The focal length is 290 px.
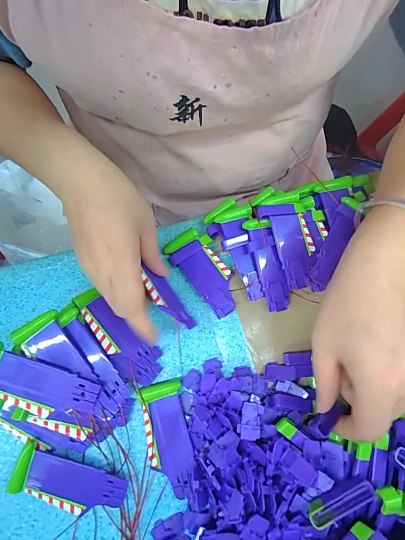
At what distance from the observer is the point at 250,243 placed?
281mm

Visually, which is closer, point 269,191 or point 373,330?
point 373,330

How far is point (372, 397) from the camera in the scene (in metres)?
0.178

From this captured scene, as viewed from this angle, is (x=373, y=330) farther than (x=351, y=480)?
No

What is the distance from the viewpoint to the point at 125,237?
0.693 ft

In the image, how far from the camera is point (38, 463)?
0.233 m

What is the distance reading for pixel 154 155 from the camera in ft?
1.014

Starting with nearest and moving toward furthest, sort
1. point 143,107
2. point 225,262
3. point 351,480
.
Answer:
point 351,480, point 143,107, point 225,262

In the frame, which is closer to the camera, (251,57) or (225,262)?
(251,57)

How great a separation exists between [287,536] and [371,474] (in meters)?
0.071

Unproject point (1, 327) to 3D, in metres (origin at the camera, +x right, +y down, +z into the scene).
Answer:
(-0.187, 0.054, 0.270)

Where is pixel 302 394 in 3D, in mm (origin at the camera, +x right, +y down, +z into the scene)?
(87, 107, 251)

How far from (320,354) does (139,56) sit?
24.6cm

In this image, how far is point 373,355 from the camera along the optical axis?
7.00 inches

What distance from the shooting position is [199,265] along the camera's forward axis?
285 millimetres

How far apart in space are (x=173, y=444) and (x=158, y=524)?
5.9 cm

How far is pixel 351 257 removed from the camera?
20.7cm

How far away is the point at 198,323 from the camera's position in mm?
278

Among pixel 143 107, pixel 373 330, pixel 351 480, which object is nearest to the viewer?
pixel 373 330

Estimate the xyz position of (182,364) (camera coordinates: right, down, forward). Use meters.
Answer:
(-0.018, 0.087, 0.268)

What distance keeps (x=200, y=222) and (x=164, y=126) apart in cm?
9.7

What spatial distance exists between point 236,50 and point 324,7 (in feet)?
0.182

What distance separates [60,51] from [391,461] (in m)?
0.376
